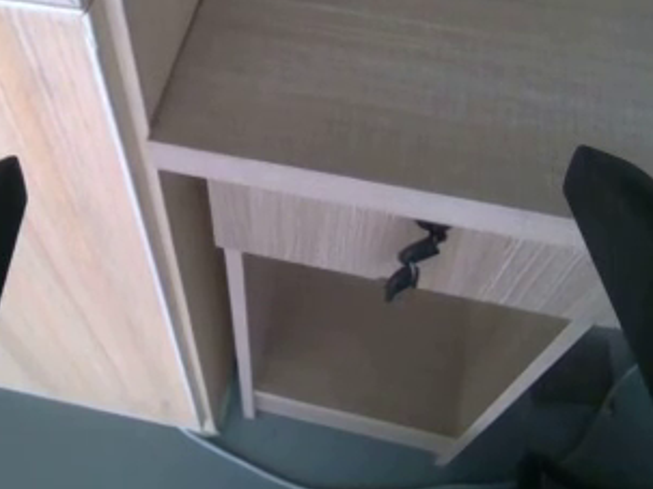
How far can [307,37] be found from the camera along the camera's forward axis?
1.432 ft

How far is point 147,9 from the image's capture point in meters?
0.35

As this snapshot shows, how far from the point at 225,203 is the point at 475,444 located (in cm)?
68.6

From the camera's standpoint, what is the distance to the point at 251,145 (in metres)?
0.39

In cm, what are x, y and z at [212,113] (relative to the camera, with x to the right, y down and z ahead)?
(-6.6, -7.6, 40.2)

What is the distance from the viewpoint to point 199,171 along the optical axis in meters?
0.41

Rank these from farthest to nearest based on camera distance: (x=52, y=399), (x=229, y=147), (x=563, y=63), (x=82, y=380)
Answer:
(x=52, y=399) > (x=82, y=380) > (x=563, y=63) > (x=229, y=147)

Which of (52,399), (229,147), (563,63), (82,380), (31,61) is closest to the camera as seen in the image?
(31,61)

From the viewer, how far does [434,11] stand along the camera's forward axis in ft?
1.50

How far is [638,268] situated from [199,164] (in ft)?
1.03

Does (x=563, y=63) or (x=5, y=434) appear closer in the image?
(x=563, y=63)

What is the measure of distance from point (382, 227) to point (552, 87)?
0.13 meters

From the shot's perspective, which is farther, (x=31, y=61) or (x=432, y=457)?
(x=432, y=457)

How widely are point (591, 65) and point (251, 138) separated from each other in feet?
0.69

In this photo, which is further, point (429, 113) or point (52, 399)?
point (52, 399)

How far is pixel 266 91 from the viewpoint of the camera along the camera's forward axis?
16.27 inches

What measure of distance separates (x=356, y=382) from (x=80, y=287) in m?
0.45

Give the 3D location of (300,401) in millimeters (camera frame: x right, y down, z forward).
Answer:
(-36, 198, 909)

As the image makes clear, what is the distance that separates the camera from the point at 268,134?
0.40 metres

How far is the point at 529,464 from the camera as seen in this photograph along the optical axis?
1.01m

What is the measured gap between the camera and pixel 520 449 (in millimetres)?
1021

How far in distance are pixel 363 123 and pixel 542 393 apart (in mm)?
766

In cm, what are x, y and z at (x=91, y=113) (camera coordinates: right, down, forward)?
(-12.3, -6.9, 35.7)
